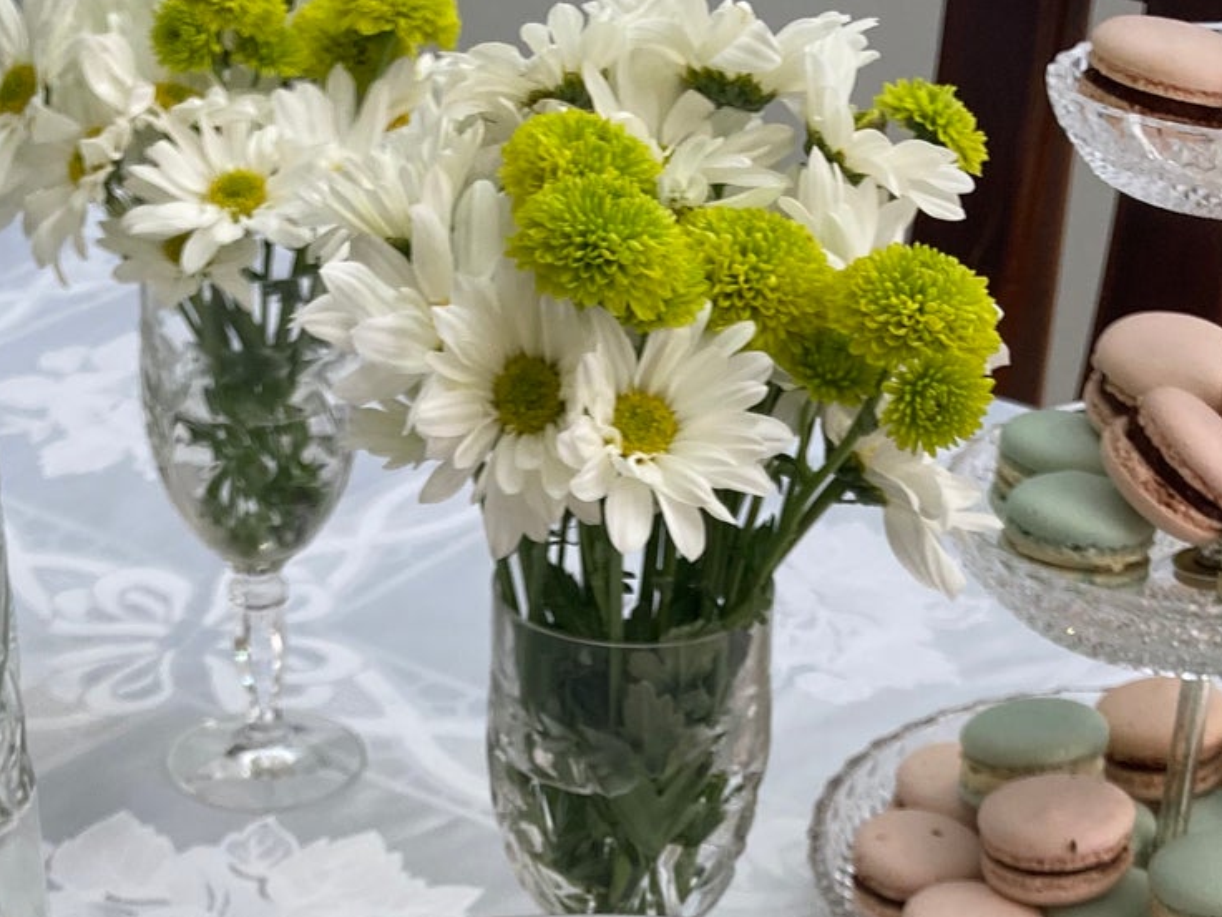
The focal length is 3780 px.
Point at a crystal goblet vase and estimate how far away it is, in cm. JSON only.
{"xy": [251, 512], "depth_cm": 101.6}
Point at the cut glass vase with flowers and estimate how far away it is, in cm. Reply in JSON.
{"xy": [664, 387], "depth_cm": 78.7}
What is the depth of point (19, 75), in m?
0.98
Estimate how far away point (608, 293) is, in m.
0.77
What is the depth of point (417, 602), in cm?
112.8
